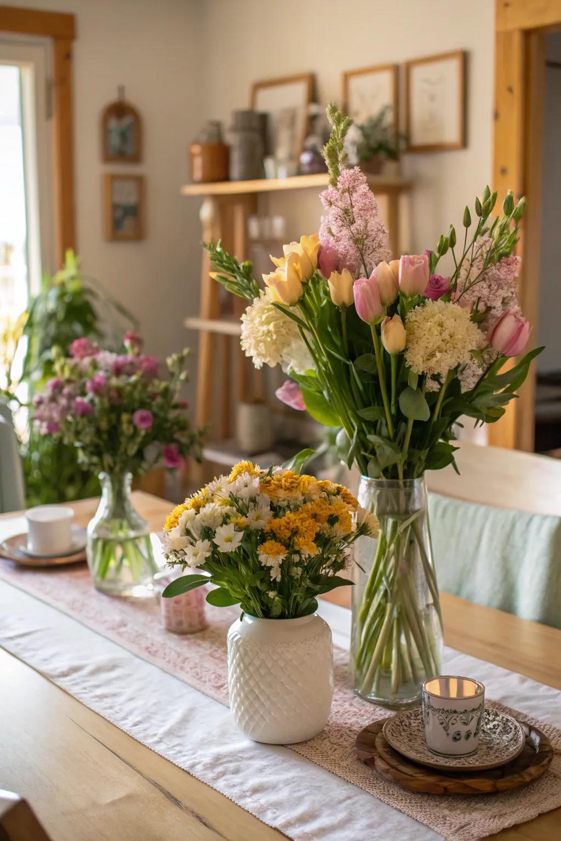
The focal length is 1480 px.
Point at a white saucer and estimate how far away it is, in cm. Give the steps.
Location: (485, 756)
Endpoints: (384, 736), (522, 744)
Apparent size = √((522 - 384)² + (744 - 736)²) = 138 px
Real size ≈ 14.7 cm
Distance = focal length · real size / apparent size = 1480 · 14.7 / 138 = 157.7 cm
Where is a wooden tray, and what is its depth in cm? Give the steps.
Location: (456, 779)
Endpoints: (358, 757), (545, 769)
Apparent size = √((545 - 358)² + (769 - 757)²) = 187 px
Real size ≈ 19.3 cm
Distance = focal length · real size / apparent size = 1480 · 19.3 / 187 = 152.7 cm
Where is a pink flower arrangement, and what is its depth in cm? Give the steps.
Location: (117, 408)
Endpoints: (46, 386), (199, 436)
Apparent size = √((199 - 46)² + (436 - 386)²) = 161 px
Real size ≈ 22.6 cm
Distance = focal length · real size / apparent size = 1480 · 22.6 / 161 = 207.8 cm
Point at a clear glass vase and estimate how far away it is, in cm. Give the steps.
Location: (395, 595)
Endpoints: (394, 707), (395, 479)
Apparent size = √((395 - 394)² + (707 - 479)²) = 228 px
Real size ≈ 25.9 cm
Distance = focal length · real size / apparent size = 1480 · 25.9 / 228 = 168.1 cm
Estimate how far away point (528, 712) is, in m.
1.696
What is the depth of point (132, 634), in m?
1.948
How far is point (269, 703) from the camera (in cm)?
160.7
